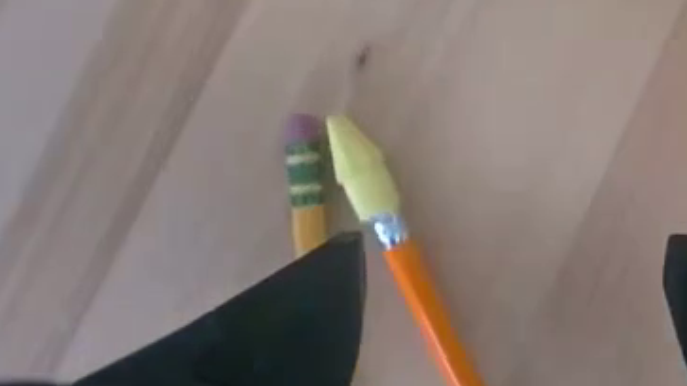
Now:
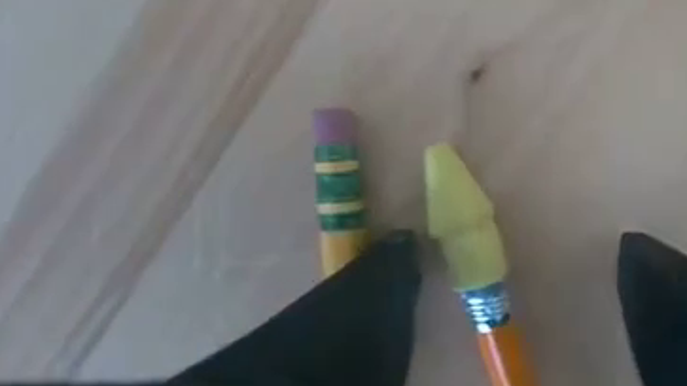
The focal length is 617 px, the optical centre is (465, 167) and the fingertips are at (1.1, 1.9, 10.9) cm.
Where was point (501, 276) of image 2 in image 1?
[395, 206]
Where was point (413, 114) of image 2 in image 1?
[319, 93]
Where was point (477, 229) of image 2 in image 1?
[370, 171]
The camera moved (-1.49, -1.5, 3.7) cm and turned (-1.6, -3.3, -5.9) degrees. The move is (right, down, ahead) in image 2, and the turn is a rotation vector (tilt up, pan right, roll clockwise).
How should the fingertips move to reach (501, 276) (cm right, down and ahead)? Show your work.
Same point in image 1: (395, 206)
Lens distortion: small
Without the rotation = (395, 206) rotated by (1.6, 3.3, 5.9) degrees = (428, 183)
Disparity in y = 183 - 276 = -93 px
Pixels from centre = 183 - 167 = 16 px
Depth = (focal length * move down - pixels from centre * move ahead) / disparity = (617 * (-1.5) - 16 * 3.7) / (-93) = (-925.5 - 59.2) / (-93) = -984.7 / (-93) = 10.6 cm
Right of the camera = (x - centre x) * depth / focal length = (501 - 465) * 10.6 / 617 = 0.6 cm
Down from the camera = (y - centre y) * depth / focal length = (276 - 167) * 10.6 / 617 = 1.9 cm
From the fingertips = (right, down, depth) - fingertips = (0.6, 1.9, 10.6) - (1.1, 1.9, 10.9) = (-0.5, 0.0, -0.3) cm
Would closing now pinch that exact spot? yes
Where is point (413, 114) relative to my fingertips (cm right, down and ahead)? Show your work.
Same point in image 1: (319, 93)
Lens distortion: small
Without the rotation = (319, 93) rotated by (1.6, 3.3, 5.9) degrees = (365, 64)
Disparity in y = 64 - 114 = -50 px
Pixels from centre = 64 - 167 = -103 px
Depth = (focal length * move down - pixels from centre * move ahead) / disparity = (617 * (-1.5) - (-103) * 3.7) / (-50) = (-925.5 - (-381.1)) / (-50) = -544.4 / (-50) = 10.9 cm
Right of the camera = (x - centre x) * depth / focal length = (413 - 465) * 10.9 / 617 = -0.9 cm
Down from the camera = (y - centre y) * depth / focal length = (114 - 167) * 10.9 / 617 = -0.9 cm
From the fingertips = (right, down, depth) - fingertips = (-0.9, -0.9, 10.9) - (1.1, 1.9, 10.9) = (-2.0, -2.8, 0.0) cm
Would closing now pinch that exact spot? no
